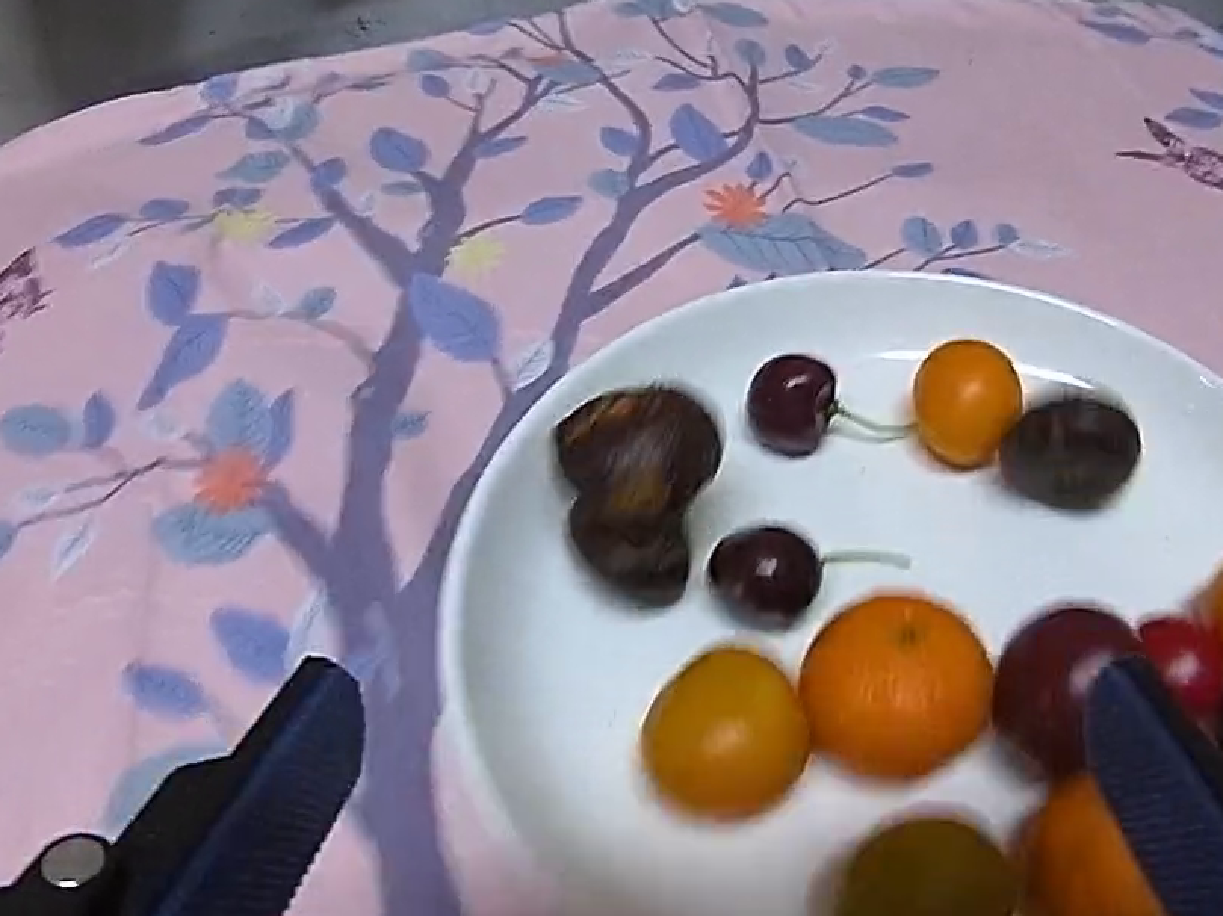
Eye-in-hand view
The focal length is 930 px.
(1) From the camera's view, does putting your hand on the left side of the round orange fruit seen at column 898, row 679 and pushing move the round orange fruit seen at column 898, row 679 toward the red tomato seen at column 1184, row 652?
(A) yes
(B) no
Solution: A
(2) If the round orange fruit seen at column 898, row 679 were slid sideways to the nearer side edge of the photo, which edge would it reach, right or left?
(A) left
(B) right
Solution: B
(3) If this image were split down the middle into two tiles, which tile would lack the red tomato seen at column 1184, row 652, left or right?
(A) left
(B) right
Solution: A
